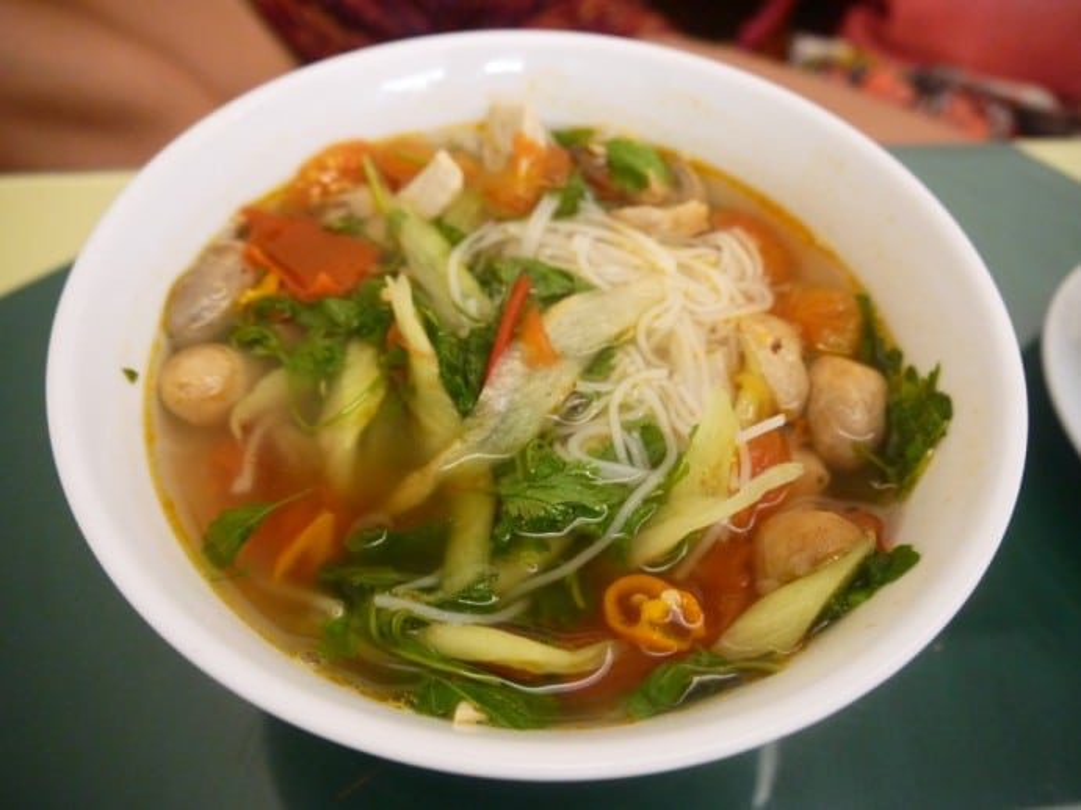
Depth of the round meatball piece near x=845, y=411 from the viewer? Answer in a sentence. Relative to the camera, the round meatball piece near x=845, y=411 sits at a depth of 11.9 in.
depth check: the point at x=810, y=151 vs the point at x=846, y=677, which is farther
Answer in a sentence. Out of the point at x=810, y=151 and the point at x=846, y=677, the one further from the camera is the point at x=810, y=151.
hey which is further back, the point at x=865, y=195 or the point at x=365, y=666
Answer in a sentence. Measured from the camera, the farther of the point at x=865, y=195 and the point at x=365, y=666 is the point at x=865, y=195.
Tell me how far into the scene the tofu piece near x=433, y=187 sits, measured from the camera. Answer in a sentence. Along the camera's viewing axis, the tofu piece near x=433, y=187 is 13.4 in out.
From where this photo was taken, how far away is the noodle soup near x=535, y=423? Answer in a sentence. From where the picture was taken, the noodle soup near x=535, y=423 is about 11.7 in away.
